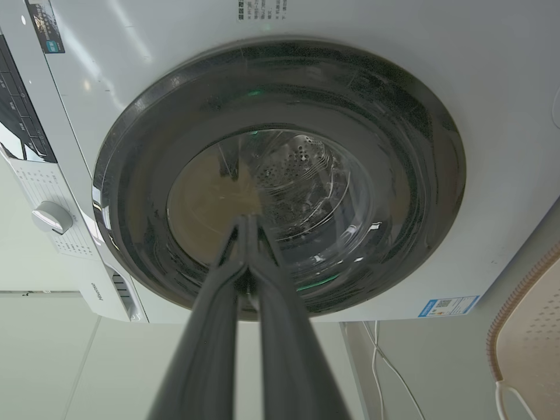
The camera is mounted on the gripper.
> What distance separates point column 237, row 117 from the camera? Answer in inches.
Its depth is about 12.3 inches.
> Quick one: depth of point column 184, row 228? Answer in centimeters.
Maybe 45.5 centimeters.
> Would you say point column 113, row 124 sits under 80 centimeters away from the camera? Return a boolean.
True
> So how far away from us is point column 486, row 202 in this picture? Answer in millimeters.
Close to 491 millimeters.
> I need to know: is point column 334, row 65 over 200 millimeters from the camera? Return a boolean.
True
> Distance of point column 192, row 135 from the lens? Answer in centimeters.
Around 31.7 centimeters.
